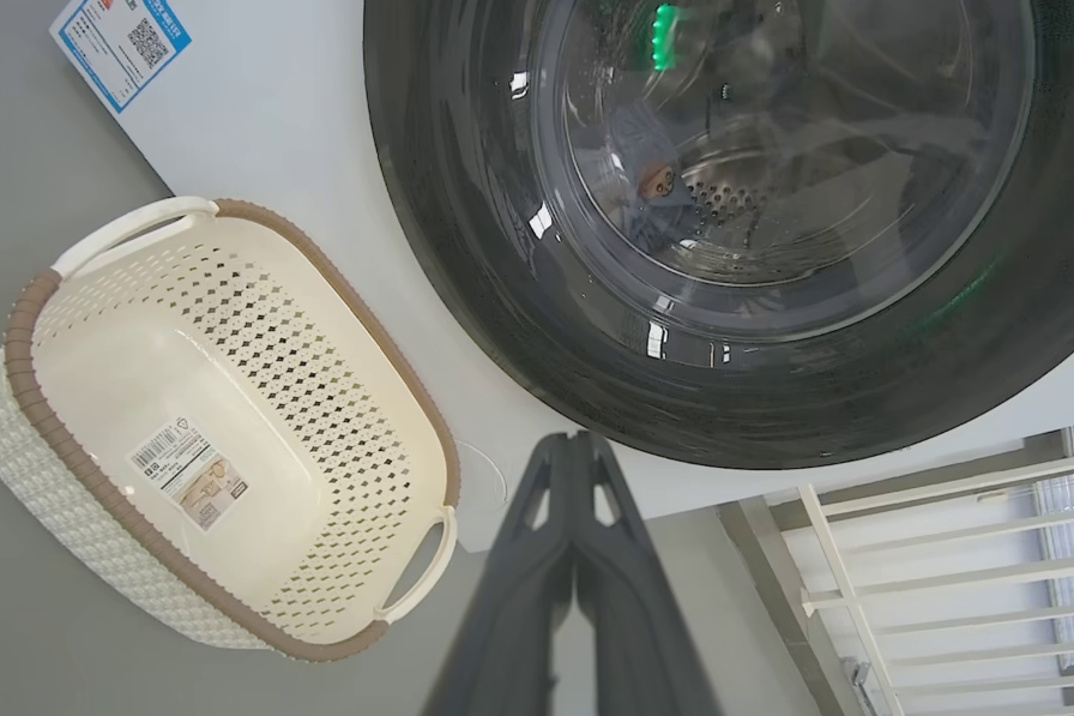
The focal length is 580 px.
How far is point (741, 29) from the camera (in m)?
0.34
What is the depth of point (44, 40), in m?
0.43
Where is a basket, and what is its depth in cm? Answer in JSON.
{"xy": [209, 427], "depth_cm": 45.3}
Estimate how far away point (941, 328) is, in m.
0.36
